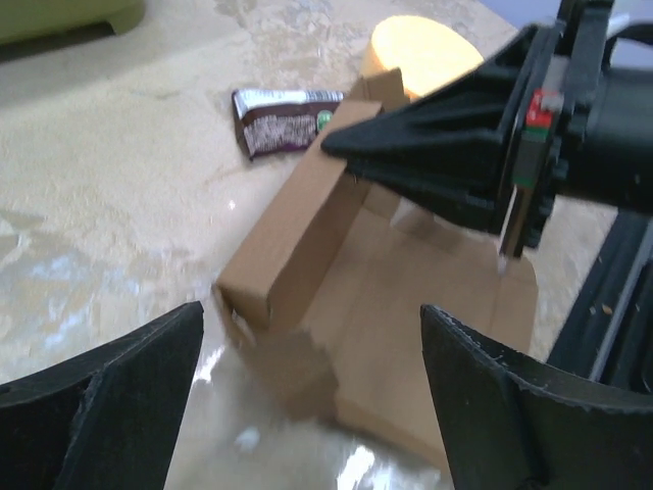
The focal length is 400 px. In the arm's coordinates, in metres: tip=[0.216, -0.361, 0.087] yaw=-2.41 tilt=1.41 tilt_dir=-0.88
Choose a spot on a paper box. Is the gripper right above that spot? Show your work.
Paper box: pixel (328, 283)
Spot straight below the gripper: (284, 369)
Offset right in the picture: about 0.024 m
Offset up in the picture: about 0.054 m
Picture right, in the arm's axes = (cos(yaw), sin(yaw)) = (cos(-2.41), sin(-2.41)) = (-0.744, -0.668)
Picture up, in the arm's axes = (-sin(yaw), cos(yaw)) = (0.668, -0.744)
Move = offset right * picture right + offset up * picture up = 0.024 * (-0.744, -0.668) + 0.054 * (0.668, -0.744) = (0.018, -0.056) m
Goal = tip + move = (0.216, -0.361) + (0.018, -0.056) = (0.234, -0.417) m
Distance to move = sqrt(0.018^2 + (-0.056)^2) = 0.059 m
Lined up (within 0.02 m)? 0.059 >= 0.02, so no
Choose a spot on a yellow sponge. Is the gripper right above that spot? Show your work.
Yellow sponge: pixel (432, 55)
Spot straight below the gripper: (284, 369)
Offset right in the picture: about 0.099 m
Offset up in the picture: about 0.244 m
Picture right, in the arm's axes = (cos(yaw), sin(yaw)) = (cos(-2.41), sin(-2.41)) = (-0.744, -0.668)
Picture up, in the arm's axes = (-sin(yaw), cos(yaw)) = (0.668, -0.744)
Move = offset right * picture right + offset up * picture up = 0.099 * (-0.744, -0.668) + 0.244 * (0.668, -0.744) = (0.089, -0.248) m
Goal = tip + move = (0.216, -0.361) + (0.089, -0.248) = (0.305, -0.609) m
Distance to move = sqrt(0.089^2 + (-0.248)^2) = 0.263 m
Lined up (within 0.02 m)? 0.263 >= 0.02, so no
